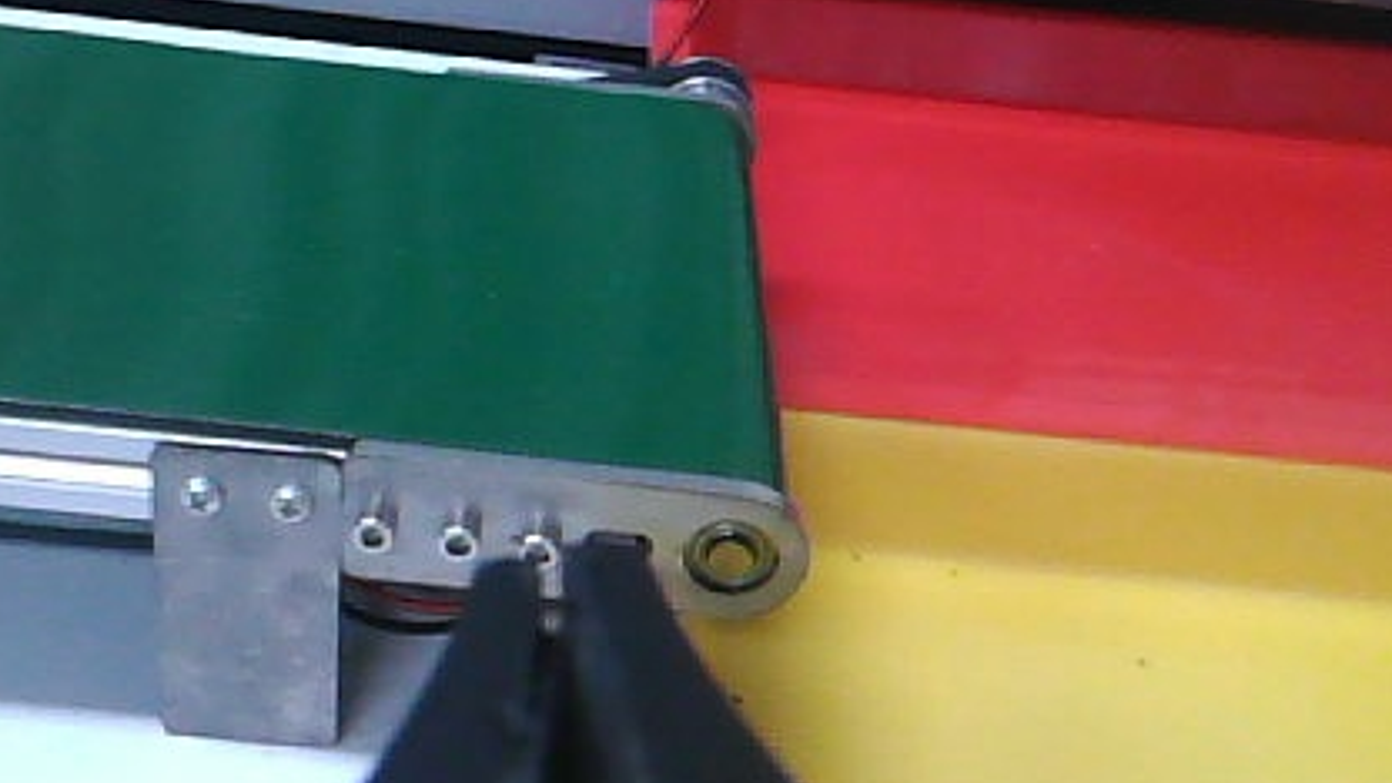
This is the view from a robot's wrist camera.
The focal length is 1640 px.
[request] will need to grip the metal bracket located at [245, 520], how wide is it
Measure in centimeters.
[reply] ~3.2 cm
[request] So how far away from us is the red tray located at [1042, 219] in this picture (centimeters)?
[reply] ~52.0 cm
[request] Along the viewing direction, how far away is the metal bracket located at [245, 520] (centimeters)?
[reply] ~29.2 cm
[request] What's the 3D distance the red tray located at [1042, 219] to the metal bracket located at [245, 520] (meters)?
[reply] ~0.315 m
